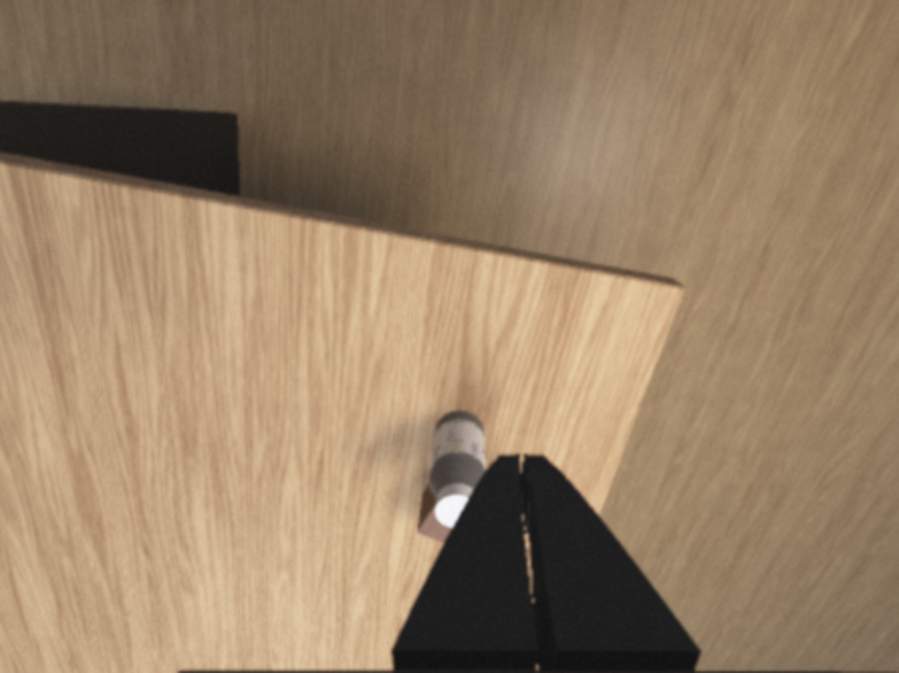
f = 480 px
Depth-wise, along the approach, the bottle seen at (456, 462) lies in front of the fingers by 188 millimeters.
For the TCP to aim directly at the surface at (11, 168), the required in-plane correction is 336 millimeters to the left and 54 millimeters up.
With respect to the gripper tips, the lateral displacement of the bottle seen at (456, 462) is 34 millimeters to the left.
The along-axis distance from the fingertips to the surface at (263, 224) works out to 258 millimeters.
Aiming the tool tip at the surface at (254, 510) without moving forward requires 239 millimeters to the left and 259 millimeters down.
From the hand camera's perspective, the surface at (263, 224) is offset from the gripper centerline by 15 millimeters up.
Along where the gripper points, the separation between its tips and the surface at (254, 510) is 252 millimeters.
